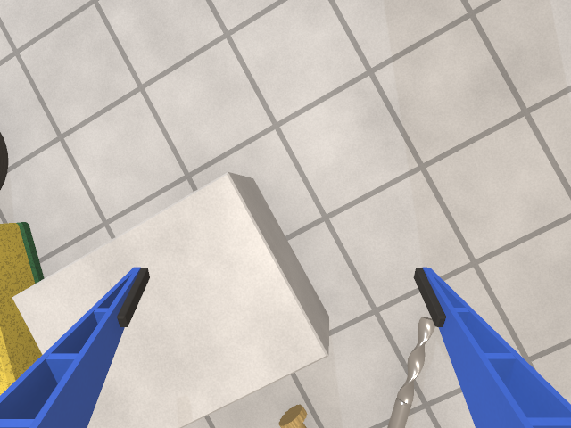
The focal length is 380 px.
How far off is the box at (192, 308) from whoever took this picture? Use m.
Answer: 0.148
Has the surface at (491, 307) got more than 0.3m of space between it and the camera? (yes/no)
Answer: No
So how far away from us is the surface at (218, 29) in this picture? Use m.
Answer: 0.192
